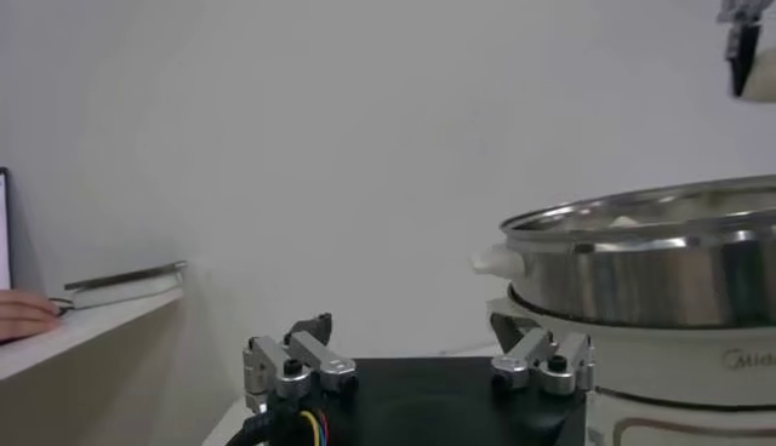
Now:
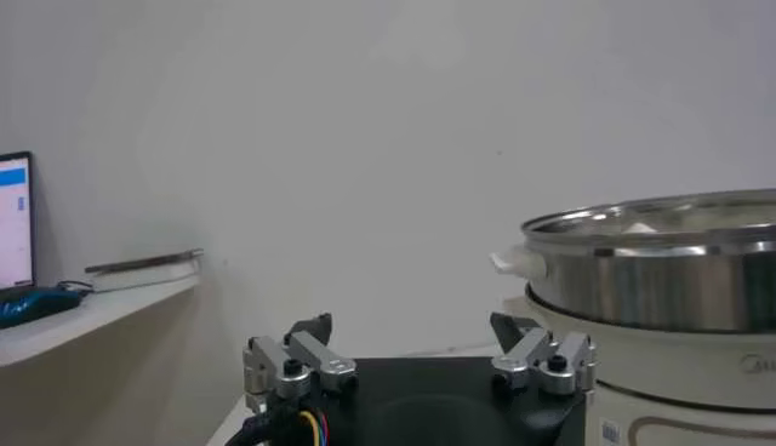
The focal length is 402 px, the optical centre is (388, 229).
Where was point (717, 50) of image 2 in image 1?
[697, 39]
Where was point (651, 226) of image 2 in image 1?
[635, 219]
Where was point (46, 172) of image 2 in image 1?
[25, 187]
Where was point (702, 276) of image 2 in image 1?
[683, 270]
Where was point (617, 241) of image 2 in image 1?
[596, 236]
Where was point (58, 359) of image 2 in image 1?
[42, 378]
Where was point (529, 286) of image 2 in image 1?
[511, 287]
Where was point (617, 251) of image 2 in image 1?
[597, 246]
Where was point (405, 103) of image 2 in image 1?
[385, 104]
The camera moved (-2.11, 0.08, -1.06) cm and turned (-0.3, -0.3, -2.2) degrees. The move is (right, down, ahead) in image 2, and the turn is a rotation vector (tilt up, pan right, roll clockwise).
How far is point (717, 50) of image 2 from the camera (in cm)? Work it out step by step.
Match in image 1: (697, 39)
Lens distortion: small
With the camera's turn undone = (697, 39) rotated by (0.3, 0.3, 2.2) degrees = (708, 48)
Parallax in x = 708 - 717 = -9 px, too small to triangulate
Estimated depth ≈ 64.2 cm
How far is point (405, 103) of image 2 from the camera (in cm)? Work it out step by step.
Match in image 1: (385, 104)
Lens distortion: small
With the camera's turn undone = (385, 104) rotated by (0.3, 0.3, 2.2) degrees = (392, 102)
Parallax in x = 392 - 405 = -13 px
Pixels from centre = 392 - 388 = 4 px
Depth = (focal length × move right - pixels from centre × move ahead) / parallax = (402 × (-2.11) - 4 × (-1.06)) / (-13) = (-848.22 - (-4.24)) / (-13) = -843.98 / (-13) = 64.9 cm
